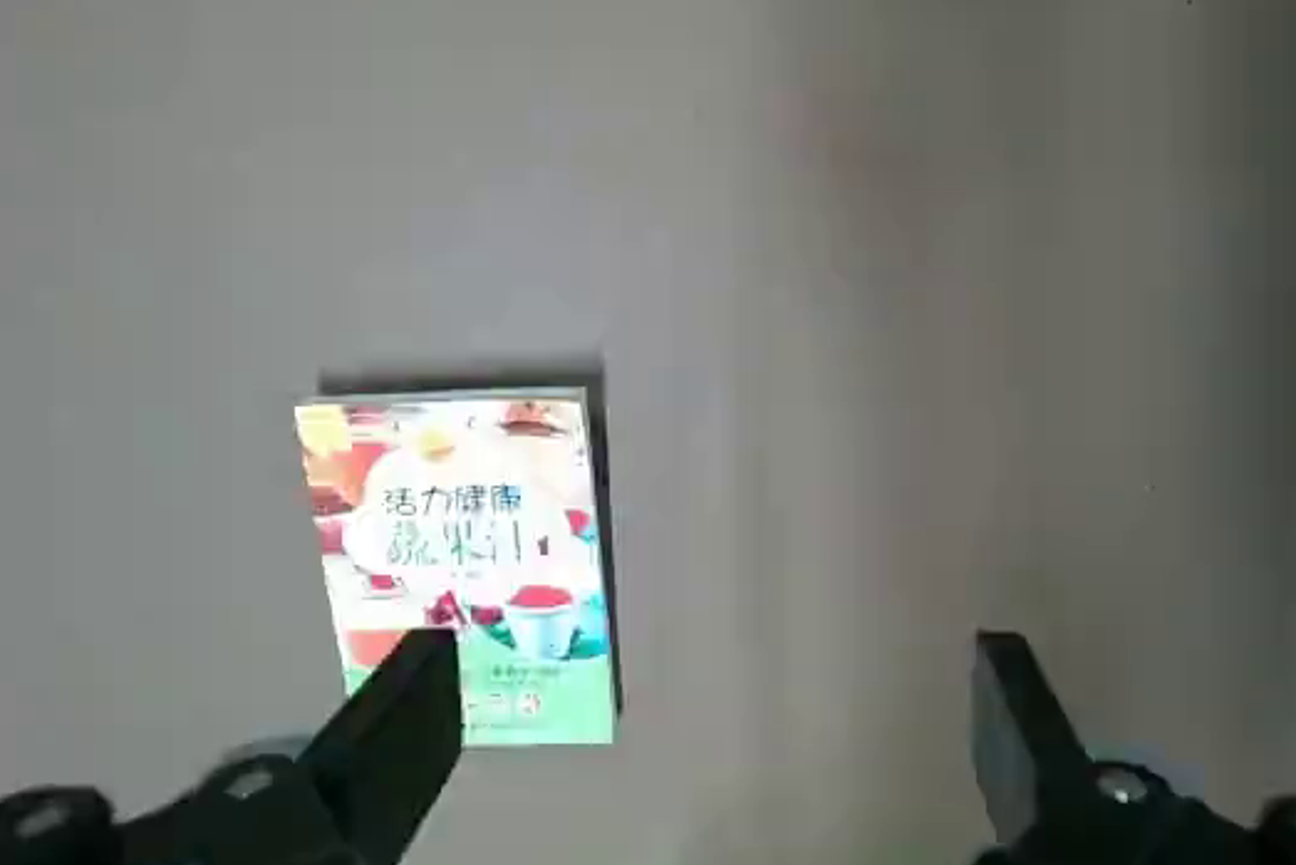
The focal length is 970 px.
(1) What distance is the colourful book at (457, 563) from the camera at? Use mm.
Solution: The depth is 594 millimeters.
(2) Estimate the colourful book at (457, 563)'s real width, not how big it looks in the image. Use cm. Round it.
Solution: Roughly 18 centimeters.
